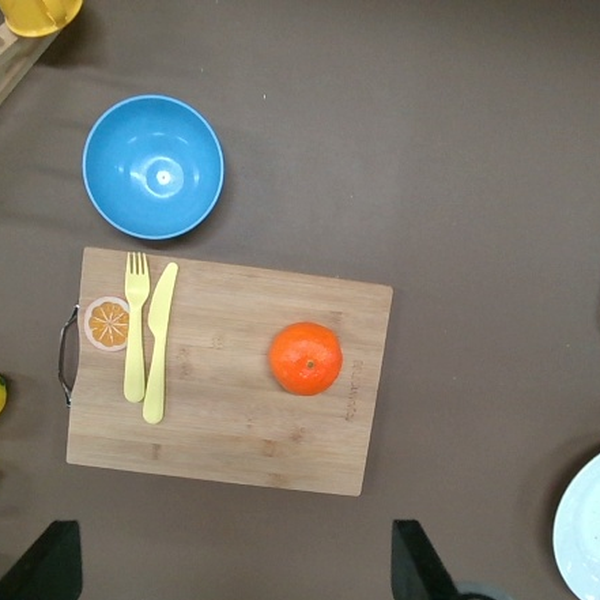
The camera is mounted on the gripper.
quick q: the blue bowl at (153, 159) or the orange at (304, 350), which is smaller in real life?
orange

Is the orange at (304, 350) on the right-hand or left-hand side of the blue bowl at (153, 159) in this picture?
right

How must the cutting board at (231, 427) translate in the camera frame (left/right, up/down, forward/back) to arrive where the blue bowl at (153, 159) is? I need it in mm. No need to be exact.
79 to the left, 284 up, 37 back

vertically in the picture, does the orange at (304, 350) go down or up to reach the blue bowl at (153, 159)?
up

